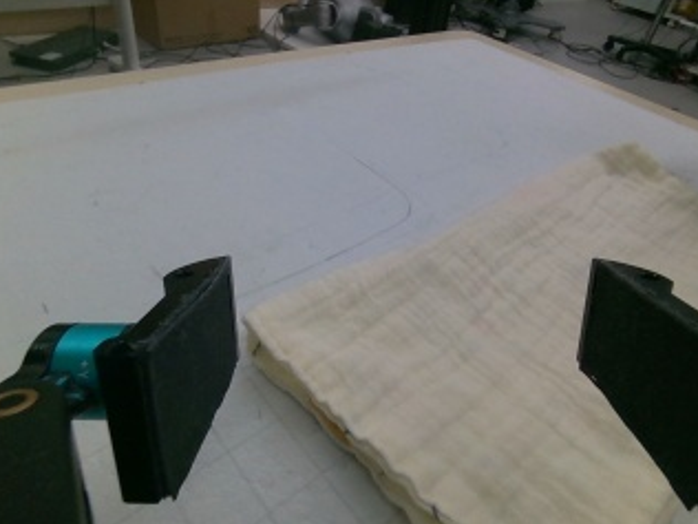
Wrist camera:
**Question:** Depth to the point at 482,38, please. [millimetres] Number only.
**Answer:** 585

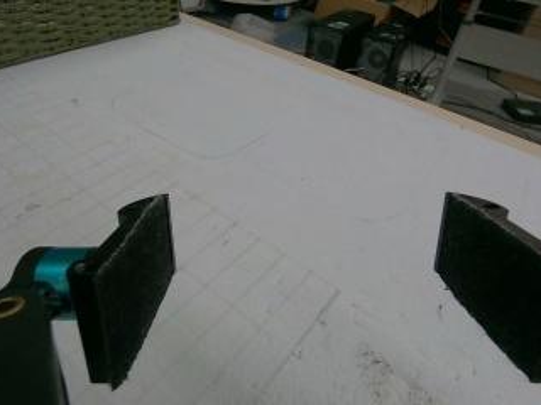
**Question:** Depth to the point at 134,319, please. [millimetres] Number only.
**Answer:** 77

